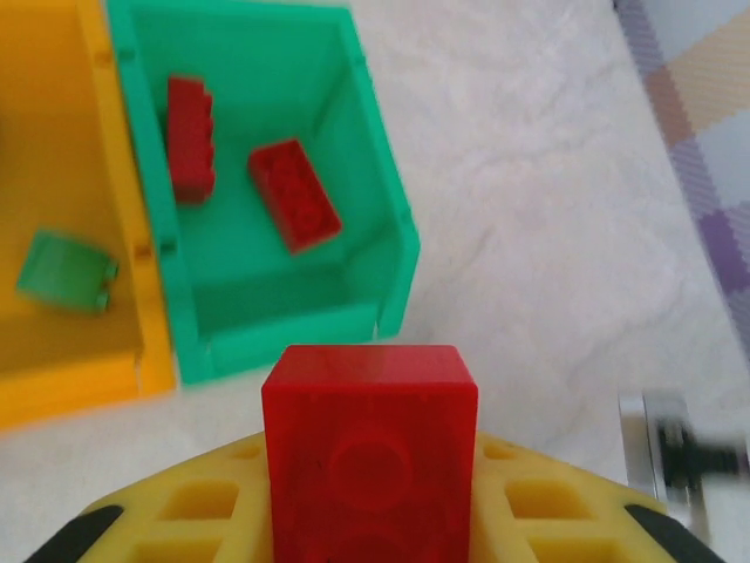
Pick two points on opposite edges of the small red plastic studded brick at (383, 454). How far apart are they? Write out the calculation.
Physical size ≈ 2.6 cm
Edge pixels: (267, 454), (472, 454)
Size in the image = 472 − 267 = 205 px
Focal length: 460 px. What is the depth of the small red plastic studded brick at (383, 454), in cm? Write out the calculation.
Depth = focal length × physical size ÷ size in the image = 460 × 2.6 ÷ 205 = 5.8 cm
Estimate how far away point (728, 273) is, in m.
0.491
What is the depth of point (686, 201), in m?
0.446
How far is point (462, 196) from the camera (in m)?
0.346
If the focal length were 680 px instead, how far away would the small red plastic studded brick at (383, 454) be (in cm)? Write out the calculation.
Depth = focal length × physical size ÷ size in the image = 680 × 2.6 ÷ 205 = 8.6 cm
